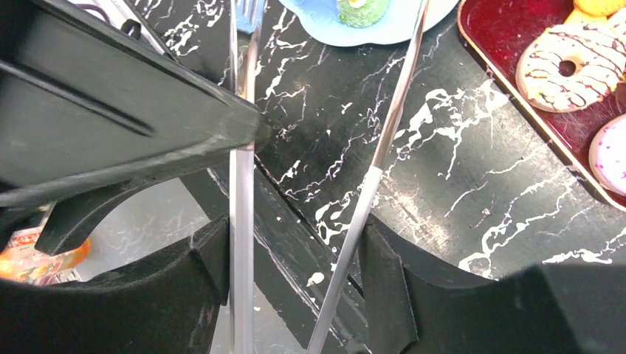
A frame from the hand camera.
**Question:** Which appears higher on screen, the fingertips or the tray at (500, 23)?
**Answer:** The tray at (500, 23)

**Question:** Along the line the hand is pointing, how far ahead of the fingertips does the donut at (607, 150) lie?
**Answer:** About 89 mm

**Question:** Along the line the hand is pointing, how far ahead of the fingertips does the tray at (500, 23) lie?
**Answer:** About 212 mm

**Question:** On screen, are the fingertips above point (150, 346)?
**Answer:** Yes

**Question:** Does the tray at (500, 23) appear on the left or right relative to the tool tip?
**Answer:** Right

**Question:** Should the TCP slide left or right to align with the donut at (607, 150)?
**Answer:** Right

